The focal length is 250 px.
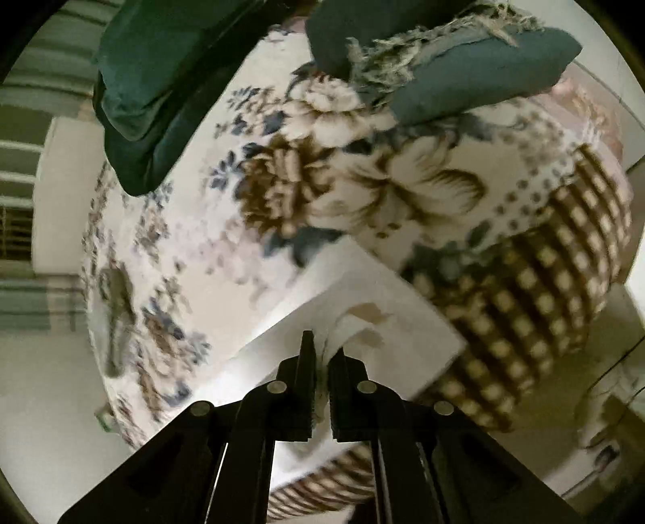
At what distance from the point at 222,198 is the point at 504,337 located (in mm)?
438

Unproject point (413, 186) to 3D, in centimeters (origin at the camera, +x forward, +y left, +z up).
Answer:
(23.9, -10.1, 9.3)

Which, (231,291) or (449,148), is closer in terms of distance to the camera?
(449,148)

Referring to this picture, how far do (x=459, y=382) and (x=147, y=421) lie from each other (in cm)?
86.4

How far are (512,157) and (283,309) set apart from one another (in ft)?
1.067

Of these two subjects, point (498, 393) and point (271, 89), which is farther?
point (271, 89)

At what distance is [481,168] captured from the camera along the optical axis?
0.201 meters

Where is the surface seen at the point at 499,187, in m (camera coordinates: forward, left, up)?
(0.192, -0.183, 0.089)

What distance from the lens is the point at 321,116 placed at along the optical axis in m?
0.297

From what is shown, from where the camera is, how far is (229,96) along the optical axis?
15.72 inches

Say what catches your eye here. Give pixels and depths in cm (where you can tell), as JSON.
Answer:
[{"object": "fringed green cushion", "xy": [464, 69]}, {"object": "floral cover", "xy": [282, 181], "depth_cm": 32.2}, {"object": "white pants", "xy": [363, 298]}]

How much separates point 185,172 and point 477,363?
598 mm

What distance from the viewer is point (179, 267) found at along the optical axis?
43.3 centimetres

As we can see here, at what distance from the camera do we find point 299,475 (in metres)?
0.284

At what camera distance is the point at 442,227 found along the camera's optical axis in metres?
0.224

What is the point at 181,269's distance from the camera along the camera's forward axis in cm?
43.0

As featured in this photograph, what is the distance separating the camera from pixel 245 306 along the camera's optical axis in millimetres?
341

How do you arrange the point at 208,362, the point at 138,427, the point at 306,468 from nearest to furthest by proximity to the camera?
the point at 306,468
the point at 208,362
the point at 138,427
